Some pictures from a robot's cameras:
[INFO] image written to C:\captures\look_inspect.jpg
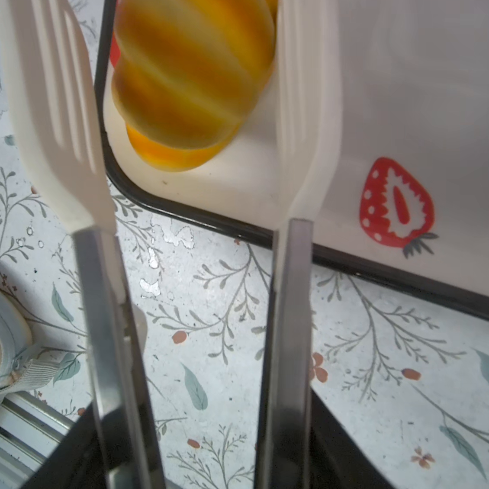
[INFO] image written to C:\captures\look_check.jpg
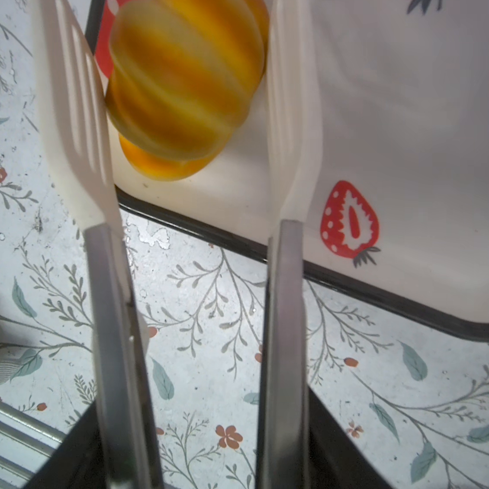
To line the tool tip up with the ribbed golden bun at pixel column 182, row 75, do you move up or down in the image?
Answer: up
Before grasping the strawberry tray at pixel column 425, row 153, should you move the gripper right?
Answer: yes
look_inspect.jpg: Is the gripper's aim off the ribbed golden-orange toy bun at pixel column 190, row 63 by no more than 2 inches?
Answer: no
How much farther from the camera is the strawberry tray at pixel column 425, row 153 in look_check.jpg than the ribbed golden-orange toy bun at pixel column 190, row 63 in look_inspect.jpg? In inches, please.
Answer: 1.8 inches
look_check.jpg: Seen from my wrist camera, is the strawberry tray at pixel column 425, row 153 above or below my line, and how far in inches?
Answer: up 2.0 inches
